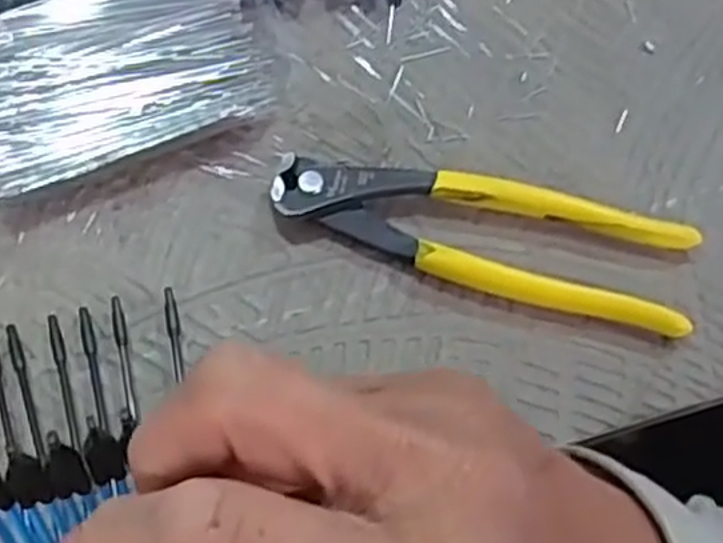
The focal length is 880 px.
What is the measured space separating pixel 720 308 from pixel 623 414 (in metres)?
0.060

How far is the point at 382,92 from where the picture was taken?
1.261 feet

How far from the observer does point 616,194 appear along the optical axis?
372mm

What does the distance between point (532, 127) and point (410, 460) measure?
25.9 centimetres

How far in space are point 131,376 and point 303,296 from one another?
0.073 m

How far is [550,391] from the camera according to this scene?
332mm

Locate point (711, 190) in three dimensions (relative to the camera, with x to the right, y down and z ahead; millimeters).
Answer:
(145, -33, 375)

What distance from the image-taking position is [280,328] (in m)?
0.338

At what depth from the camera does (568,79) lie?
393mm

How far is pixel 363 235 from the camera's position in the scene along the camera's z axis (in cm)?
34.8

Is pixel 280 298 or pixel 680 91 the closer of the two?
pixel 280 298

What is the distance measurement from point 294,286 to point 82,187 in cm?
9.7

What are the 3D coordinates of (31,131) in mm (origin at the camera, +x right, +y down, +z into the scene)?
(-134, -57, 353)

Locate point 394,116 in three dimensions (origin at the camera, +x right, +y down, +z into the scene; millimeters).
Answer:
(14, -66, 379)

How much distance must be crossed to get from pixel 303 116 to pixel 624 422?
0.586 feet

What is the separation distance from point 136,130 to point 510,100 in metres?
0.160

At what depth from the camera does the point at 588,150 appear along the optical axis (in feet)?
1.246

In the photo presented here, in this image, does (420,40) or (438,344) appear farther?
(420,40)

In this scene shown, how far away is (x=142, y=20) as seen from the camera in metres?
0.377

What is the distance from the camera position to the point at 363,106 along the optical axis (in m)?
0.380
